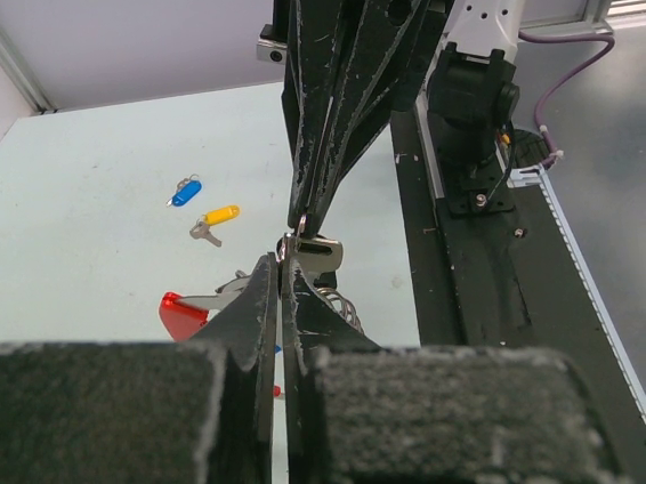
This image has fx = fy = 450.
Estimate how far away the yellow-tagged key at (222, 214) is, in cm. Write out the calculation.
True size: about 4.8 cm
Opposite edges: (205, 221), (239, 208)
Apparent size = sqrt((239 - 205)^2 + (221 - 208)^2) = 36 px
Distance = focal length * true size / apparent size = 450 * 4.8 / 36 = 60.0 cm
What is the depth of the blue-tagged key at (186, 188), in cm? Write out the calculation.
True size: about 5.8 cm
Opposite edges: (170, 205), (198, 177)
Apparent size = sqrt((198 - 170)^2 + (205 - 177)^2) = 40 px
Distance = focal length * true size / apparent size = 450 * 5.8 / 40 = 65.2 cm
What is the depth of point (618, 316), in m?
0.402
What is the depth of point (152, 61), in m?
0.840
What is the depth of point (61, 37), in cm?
81.6
